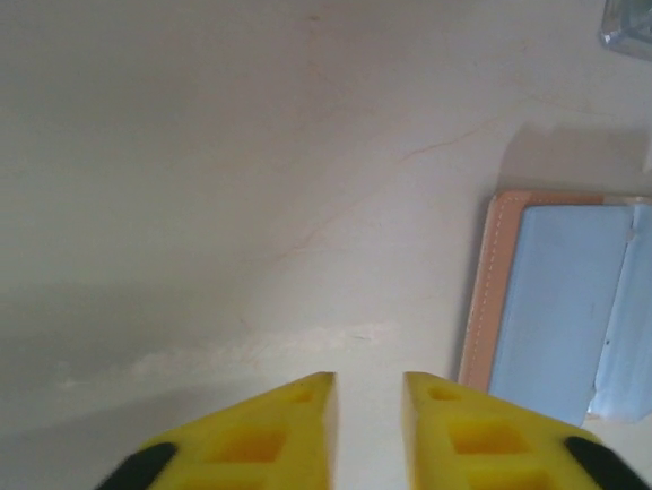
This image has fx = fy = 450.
How far must the jaws travel forward to reach the level of the card holder at <599, 298>?
Answer: 2.9 inches
Determine if the card holder at <599, 298> is positioned left of the end effector.
Answer: No
